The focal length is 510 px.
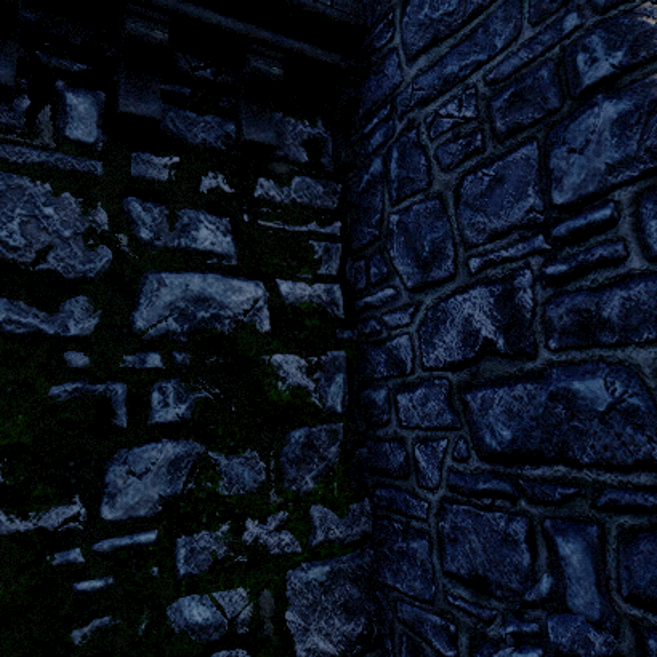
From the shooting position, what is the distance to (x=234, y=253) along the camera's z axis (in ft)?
14.1

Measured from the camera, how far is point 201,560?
3807 millimetres

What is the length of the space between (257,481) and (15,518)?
1.60 meters

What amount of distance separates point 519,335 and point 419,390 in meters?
1.06

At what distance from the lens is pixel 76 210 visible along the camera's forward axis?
3.73 m

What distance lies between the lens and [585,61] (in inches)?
111

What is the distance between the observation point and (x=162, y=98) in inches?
165

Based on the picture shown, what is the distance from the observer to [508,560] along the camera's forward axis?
10.8 feet

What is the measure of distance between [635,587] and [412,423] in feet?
5.89

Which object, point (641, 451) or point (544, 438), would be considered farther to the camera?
point (544, 438)

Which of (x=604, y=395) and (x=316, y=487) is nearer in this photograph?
(x=604, y=395)

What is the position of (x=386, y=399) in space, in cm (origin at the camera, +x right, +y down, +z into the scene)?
(50, 59, 439)

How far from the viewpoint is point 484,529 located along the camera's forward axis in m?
3.45

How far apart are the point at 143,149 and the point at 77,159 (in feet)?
1.64

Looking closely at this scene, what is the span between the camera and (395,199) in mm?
4350

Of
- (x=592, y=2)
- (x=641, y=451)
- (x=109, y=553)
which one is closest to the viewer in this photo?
(x=641, y=451)

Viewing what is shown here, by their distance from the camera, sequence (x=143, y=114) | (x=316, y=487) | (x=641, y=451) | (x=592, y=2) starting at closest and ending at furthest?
(x=641, y=451) → (x=592, y=2) → (x=143, y=114) → (x=316, y=487)

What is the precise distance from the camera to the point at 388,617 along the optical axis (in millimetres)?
4323

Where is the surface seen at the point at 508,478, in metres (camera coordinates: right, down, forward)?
(1.14, 0.93, 3.28)

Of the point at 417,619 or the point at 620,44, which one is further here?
the point at 417,619

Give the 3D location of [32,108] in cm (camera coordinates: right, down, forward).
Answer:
(-217, -163, 369)

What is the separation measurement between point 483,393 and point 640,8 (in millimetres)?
2407

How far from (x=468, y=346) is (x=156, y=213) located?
260 centimetres
